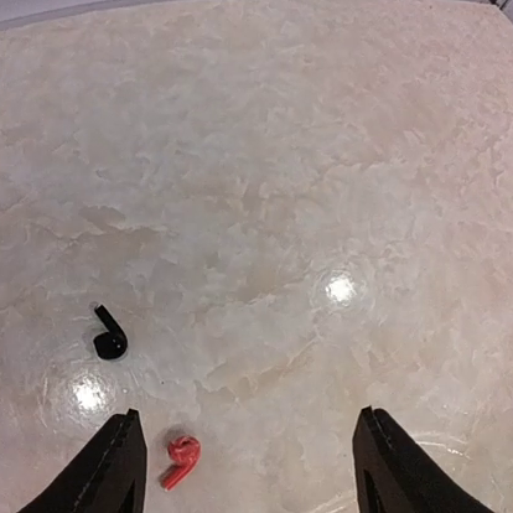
The approach depth from the fingertips to the black earbud at (110,345) is about 105 millimeters.
Ignoring sideways offset, the red earbud at (185,450) is ahead of the fingertips along the approach axis by 65 millimeters.
The horizontal offset in the image from the tool tip to the red earbud at (185,450) is 30 millimeters left.
The side offset from the fingertips to the black earbud at (110,345) works out to 71 millimeters left.
According to the wrist camera, the red earbud at (185,450) sits relative to the claw's center line at 107 millimeters down.
